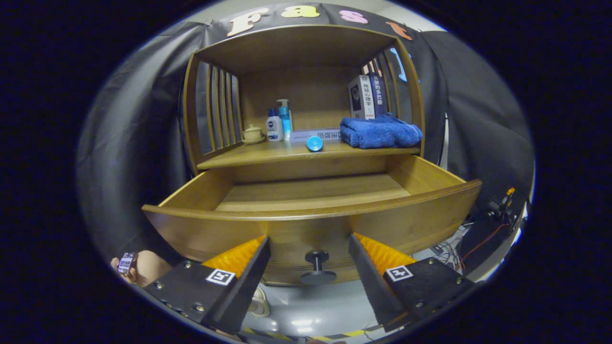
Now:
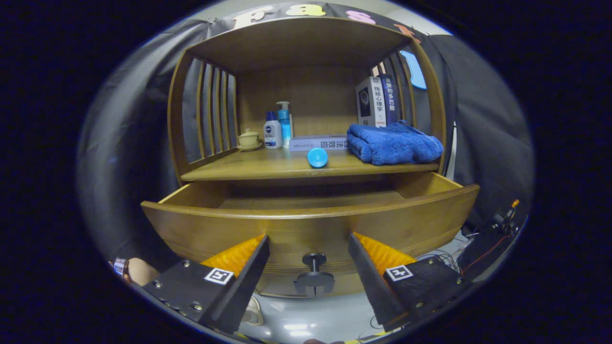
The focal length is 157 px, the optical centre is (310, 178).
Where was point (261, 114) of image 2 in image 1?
[263, 111]
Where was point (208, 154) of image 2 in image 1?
[218, 147]
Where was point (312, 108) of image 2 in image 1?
[309, 105]
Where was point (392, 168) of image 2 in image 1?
[376, 151]
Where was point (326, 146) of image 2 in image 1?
[322, 137]
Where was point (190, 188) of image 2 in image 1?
[205, 175]
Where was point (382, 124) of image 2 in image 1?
[371, 116]
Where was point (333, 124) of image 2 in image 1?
[328, 118]
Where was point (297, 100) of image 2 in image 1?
[295, 98]
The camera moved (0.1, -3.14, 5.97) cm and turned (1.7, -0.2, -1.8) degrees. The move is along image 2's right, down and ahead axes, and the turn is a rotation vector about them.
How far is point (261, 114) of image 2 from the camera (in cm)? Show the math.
Same point in image 1: (263, 111)
Lens distortion: too large to triangulate
Depth by eye ~ 53.2 cm
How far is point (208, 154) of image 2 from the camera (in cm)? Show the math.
Same point in image 1: (218, 147)
Lens distortion: too large to triangulate
Depth by eye ~ 36.1 cm
